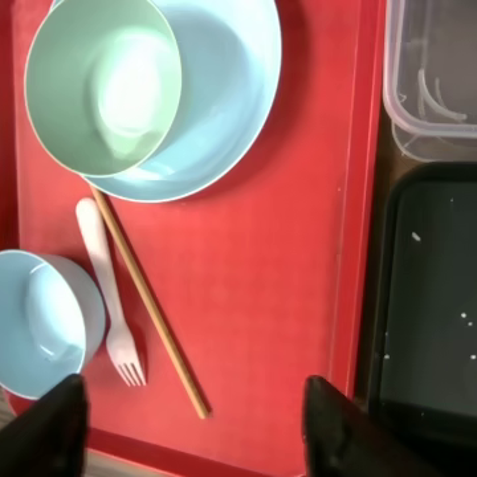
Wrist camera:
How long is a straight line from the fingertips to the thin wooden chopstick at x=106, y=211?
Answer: Around 255 mm.
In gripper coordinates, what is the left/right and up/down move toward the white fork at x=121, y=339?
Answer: Left by 60 mm; down by 145 mm.
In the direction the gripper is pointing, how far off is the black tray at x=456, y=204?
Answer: Around 169 mm.
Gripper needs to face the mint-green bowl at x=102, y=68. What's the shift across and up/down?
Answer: Left by 71 mm; up by 53 mm.
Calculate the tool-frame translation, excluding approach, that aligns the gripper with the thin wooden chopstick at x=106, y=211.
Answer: Left by 70 mm; down by 49 mm.
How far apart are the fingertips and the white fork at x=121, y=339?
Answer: Around 258 mm.
